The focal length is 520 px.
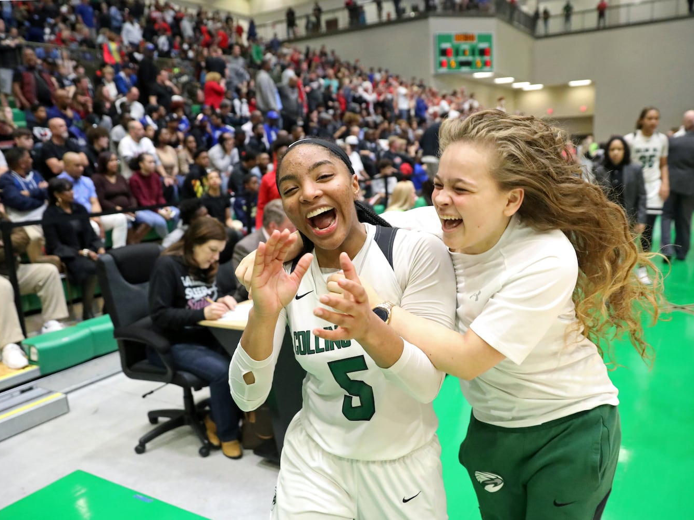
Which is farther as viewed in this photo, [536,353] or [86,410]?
[86,410]

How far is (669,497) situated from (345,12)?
73.6 ft

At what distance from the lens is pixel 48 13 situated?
9903 mm

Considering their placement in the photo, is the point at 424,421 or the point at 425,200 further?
the point at 425,200

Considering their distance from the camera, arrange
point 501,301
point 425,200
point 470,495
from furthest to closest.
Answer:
point 425,200 > point 470,495 > point 501,301

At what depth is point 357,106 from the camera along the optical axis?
13.3 meters

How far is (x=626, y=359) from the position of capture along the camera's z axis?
391 cm

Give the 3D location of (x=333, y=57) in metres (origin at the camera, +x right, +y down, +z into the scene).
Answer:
(-0.46, -6.92, 17.83)

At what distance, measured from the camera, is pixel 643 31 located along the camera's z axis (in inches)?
787

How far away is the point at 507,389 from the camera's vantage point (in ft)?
4.32

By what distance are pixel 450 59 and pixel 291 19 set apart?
6635 mm

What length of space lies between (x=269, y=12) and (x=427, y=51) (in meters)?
9.05

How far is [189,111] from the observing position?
31.9 ft

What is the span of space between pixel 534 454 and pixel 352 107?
487 inches

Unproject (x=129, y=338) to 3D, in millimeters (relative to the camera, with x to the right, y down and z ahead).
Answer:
(-1298, 471, 3107)

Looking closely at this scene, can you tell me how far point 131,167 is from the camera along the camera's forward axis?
6331mm

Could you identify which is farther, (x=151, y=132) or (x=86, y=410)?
(x=151, y=132)

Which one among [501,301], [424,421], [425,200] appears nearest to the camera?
[501,301]

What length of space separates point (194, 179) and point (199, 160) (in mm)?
536

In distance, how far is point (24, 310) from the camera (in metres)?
4.14

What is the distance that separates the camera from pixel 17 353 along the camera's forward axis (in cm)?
375

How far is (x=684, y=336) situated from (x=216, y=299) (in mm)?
3727

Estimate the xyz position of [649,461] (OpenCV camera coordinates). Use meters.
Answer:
(1.54, 1.03, 2.66)
